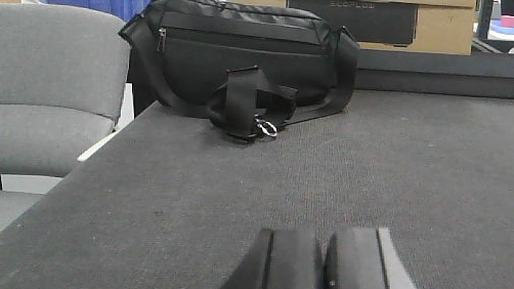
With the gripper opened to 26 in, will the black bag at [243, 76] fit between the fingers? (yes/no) yes
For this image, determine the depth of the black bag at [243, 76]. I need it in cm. about 65.9 cm
